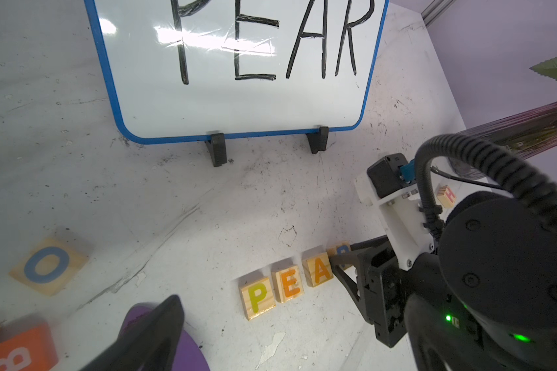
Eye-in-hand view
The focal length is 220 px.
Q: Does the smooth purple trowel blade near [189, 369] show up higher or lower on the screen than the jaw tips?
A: In the frame, the smooth purple trowel blade near [189, 369] appears lower than the jaw tips.
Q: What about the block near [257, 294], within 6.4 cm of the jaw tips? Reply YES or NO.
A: NO.
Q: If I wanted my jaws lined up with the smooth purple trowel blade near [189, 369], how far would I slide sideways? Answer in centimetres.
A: My estimate is 8.5 cm to the left.
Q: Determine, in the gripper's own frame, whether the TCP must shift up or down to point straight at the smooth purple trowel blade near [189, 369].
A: It's down in the gripper's frame.
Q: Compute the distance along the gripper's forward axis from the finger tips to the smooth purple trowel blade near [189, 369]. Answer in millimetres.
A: 31 mm.
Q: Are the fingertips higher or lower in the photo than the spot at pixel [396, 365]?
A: The fingertips are higher in the photo.
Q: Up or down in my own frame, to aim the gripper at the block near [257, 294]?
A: It's down in the gripper's frame.
